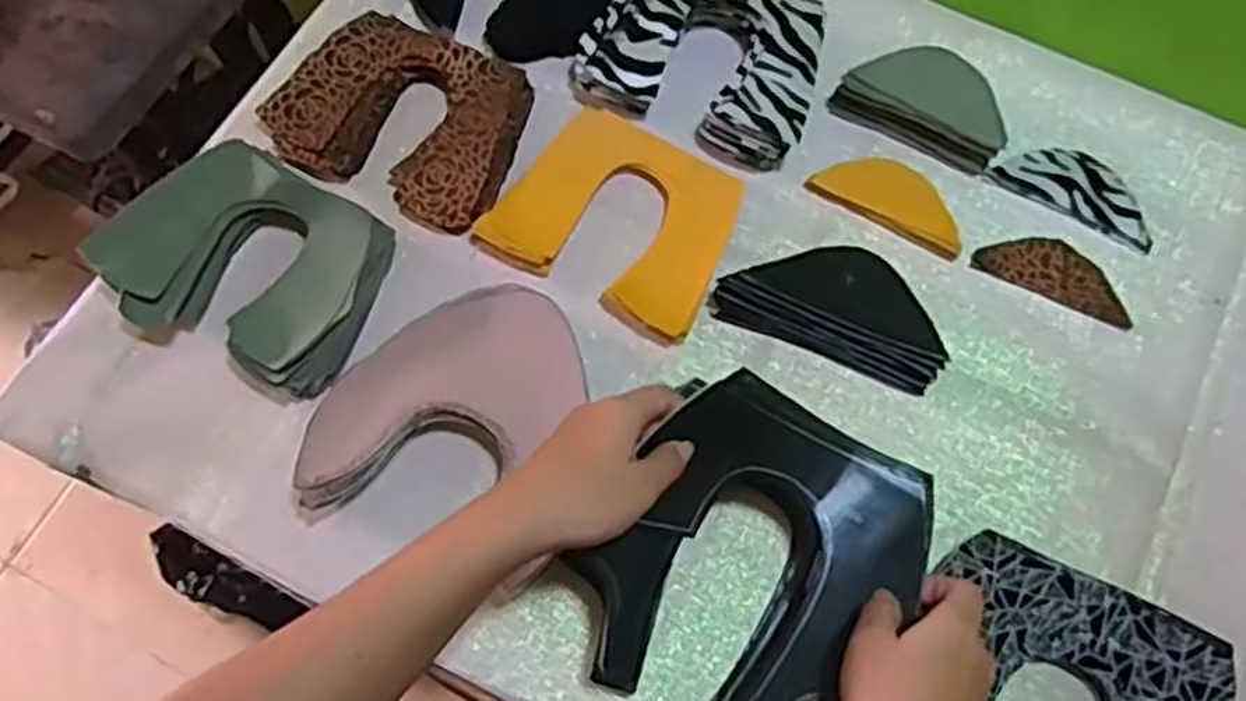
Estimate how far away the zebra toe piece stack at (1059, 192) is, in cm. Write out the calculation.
Opposite edges: (990, 166), (1152, 242)
True size ≈ 12.6 cm
Size in pixels = √((1152 − 990)² + (242 − 166)²) = 179 px
Focal length ≈ 940 px
Distance from the camera = focal length × true size / size in pixels = 940 × 12.6 / 179 = 66.2 cm
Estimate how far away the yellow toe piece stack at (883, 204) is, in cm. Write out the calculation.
Opposite edges: (812, 174), (961, 248)
True size ≈ 11.6 cm
Size in pixels = √((961 − 812)² + (248 − 174)²) = 166 px
Distance from the camera = focal length × true size / size in pixels = 940 × 11.6 / 166 = 65.7 cm
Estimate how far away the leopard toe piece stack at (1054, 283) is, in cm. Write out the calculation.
Opposite edges: (971, 256), (1133, 324)
True size ≈ 12.0 cm
Size in pixels = √((1133 − 971)² + (324 − 256)²) = 176 px
Distance from the camera = focal length × true size / size in pixels = 940 × 12.0 / 176 = 64.1 cm
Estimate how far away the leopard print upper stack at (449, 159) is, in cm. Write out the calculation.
Opposite edges: (265, 99), (496, 199)
True size ≈ 17.8 cm
Size in pixels = √((496 − 265)² + (199 − 99)²) = 252 px
Distance from the camera = focal length × true size / size in pixels = 940 × 17.8 / 252 = 66.4 cm
